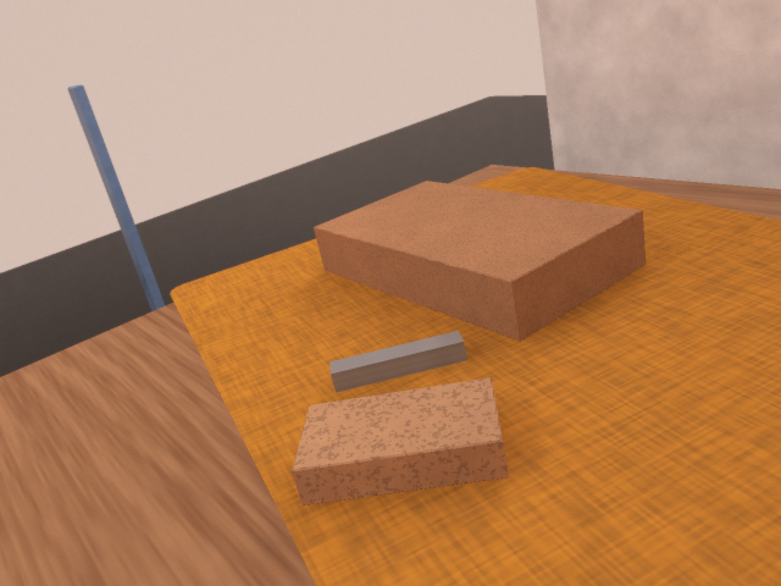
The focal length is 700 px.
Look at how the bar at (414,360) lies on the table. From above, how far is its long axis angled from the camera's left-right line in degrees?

approximately 7°

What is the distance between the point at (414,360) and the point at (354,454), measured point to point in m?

approximately 0.111 metres

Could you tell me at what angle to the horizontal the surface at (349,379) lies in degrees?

approximately 90°

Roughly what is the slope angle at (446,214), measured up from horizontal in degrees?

approximately 0°

